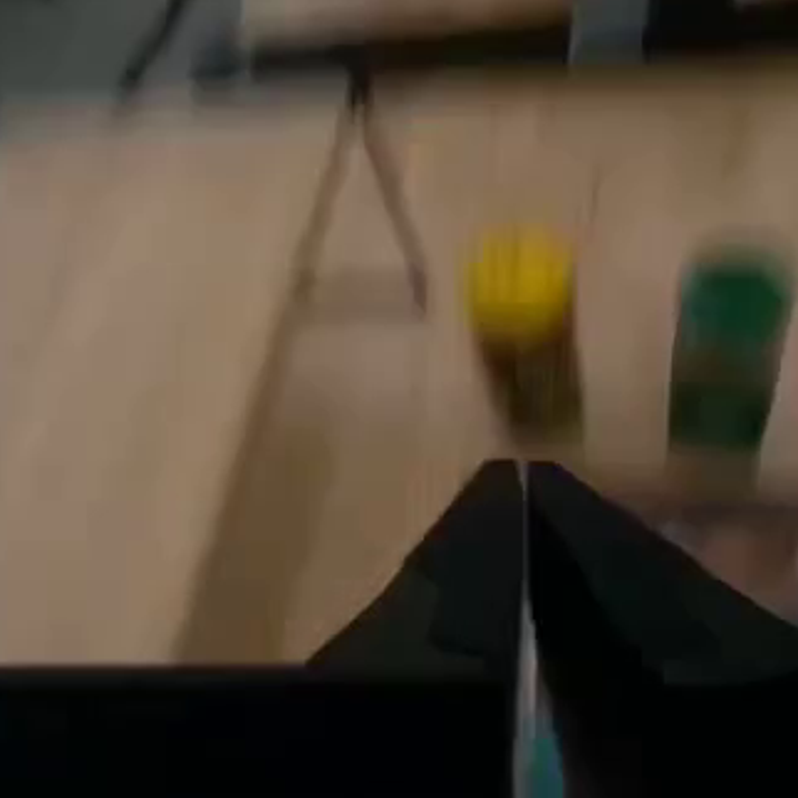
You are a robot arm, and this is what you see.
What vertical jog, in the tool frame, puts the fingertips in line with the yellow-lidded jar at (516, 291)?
3.2 cm down.

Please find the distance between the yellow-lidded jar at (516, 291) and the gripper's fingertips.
Approx. 22.7 cm.

